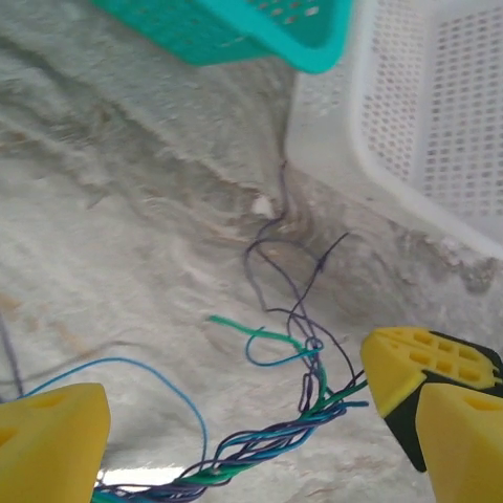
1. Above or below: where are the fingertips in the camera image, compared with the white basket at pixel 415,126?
Below
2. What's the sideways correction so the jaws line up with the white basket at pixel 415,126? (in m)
Right by 0.174 metres
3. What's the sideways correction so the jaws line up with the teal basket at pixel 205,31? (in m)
Left by 0.032 metres
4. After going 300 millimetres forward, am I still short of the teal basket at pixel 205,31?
No
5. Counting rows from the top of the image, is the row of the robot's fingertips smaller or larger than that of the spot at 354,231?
Larger
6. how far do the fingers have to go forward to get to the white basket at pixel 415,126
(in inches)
16.2 inches
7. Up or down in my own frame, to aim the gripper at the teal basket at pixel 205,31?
Up
